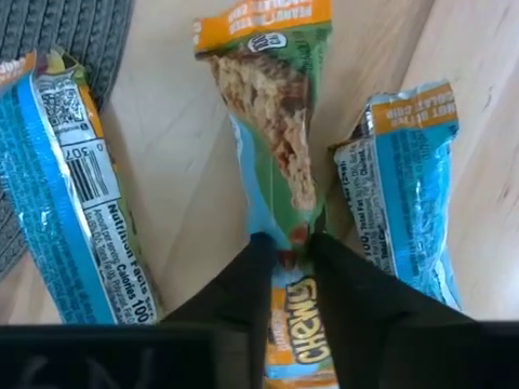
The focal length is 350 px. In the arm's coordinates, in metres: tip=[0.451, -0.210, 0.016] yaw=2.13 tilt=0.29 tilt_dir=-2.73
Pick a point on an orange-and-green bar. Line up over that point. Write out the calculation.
Orange-and-green bar: pixel (267, 129)
Where the gripper would land: (300, 250)
Offset right in the picture ≈ -0.010 m
Offset up in the picture ≈ 0.036 m
Picture right, in the arm's axes = (cos(yaw), sin(yaw)) = (cos(2.13), sin(2.13)) = (-0.531, 0.848)
Picture up, in the arm's axes = (-sin(yaw), cos(yaw)) = (-0.848, -0.531)
Move = offset right × picture right + offset up × picture up = -0.010 × (-0.531, 0.848) + 0.036 × (-0.848, -0.531) = (-0.025, -0.028) m
New position = tip + move = (0.451, -0.210) + (-0.025, -0.028) = (0.426, -0.238) m
Length of the move = √((-0.025)² + (-0.028)²) = 0.038 m
Lined up before the move (within 0.02 m)? 0.038 ≥ 0.02, so no
